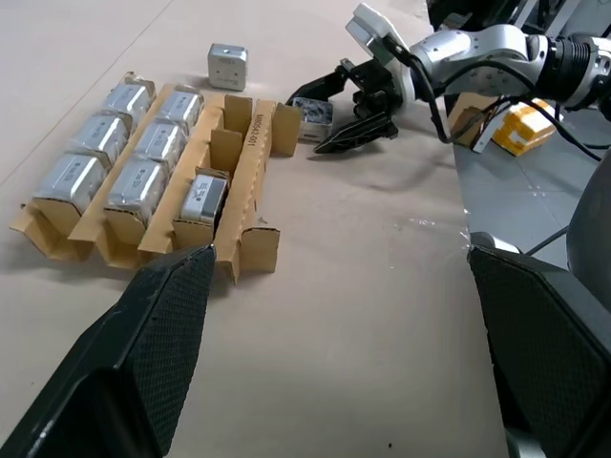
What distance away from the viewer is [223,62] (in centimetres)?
39.0

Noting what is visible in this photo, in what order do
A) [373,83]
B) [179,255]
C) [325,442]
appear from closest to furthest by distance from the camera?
[179,255]
[325,442]
[373,83]

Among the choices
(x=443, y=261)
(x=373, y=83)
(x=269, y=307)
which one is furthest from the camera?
(x=373, y=83)

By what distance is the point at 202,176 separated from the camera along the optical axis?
26.6cm

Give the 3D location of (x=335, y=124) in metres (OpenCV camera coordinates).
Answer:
(0.032, -0.112, 0.398)

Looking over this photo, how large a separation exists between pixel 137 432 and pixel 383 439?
186 mm

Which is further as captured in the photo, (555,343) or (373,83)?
(373,83)

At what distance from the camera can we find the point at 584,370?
0.200ft

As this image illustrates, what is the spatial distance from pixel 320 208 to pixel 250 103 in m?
0.111

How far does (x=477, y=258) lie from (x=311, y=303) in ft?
0.564

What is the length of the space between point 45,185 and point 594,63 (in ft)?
1.525

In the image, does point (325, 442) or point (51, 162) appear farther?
point (51, 162)

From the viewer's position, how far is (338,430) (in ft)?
0.696

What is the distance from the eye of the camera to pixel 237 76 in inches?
15.79

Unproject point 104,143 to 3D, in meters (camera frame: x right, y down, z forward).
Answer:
(-0.147, -0.064, 0.275)

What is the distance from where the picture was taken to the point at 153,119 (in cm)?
29.5

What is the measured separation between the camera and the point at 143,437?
65mm

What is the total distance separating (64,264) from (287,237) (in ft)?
0.512

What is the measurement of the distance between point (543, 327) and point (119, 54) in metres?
0.487

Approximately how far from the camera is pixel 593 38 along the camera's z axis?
350 millimetres

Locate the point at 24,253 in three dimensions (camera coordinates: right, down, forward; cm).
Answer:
(-19.0, 1.5, 25.3)

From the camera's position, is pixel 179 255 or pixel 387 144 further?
pixel 387 144

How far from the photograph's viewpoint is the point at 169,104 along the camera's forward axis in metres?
0.306
